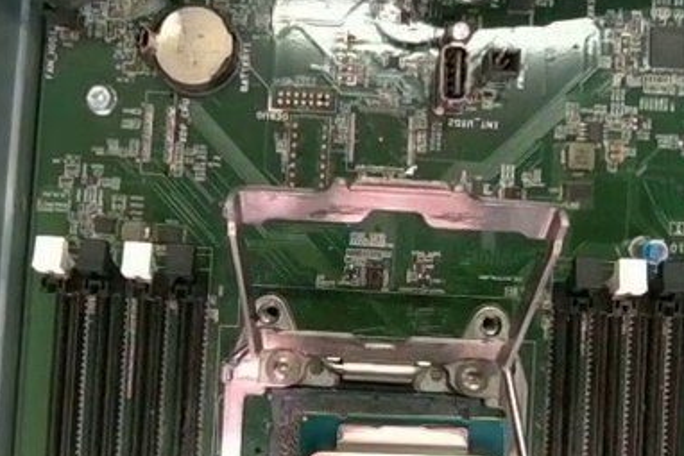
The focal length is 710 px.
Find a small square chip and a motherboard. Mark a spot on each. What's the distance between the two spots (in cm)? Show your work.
Small square chip: pixel (670, 42), depth ≈ 18.4 cm
Motherboard: pixel (615, 233), depth ≈ 18.2 cm
Offset across the image ≈ 5.2 cm
Depth offset = 18.4 - 18.2 = 0.2 cm
Straight-line distance = √(offset across the image² + depth offset²) = √(5.2² + 0.2²) = 5.2 cm
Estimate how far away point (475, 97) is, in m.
0.183
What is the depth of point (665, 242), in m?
0.181
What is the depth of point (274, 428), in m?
0.176
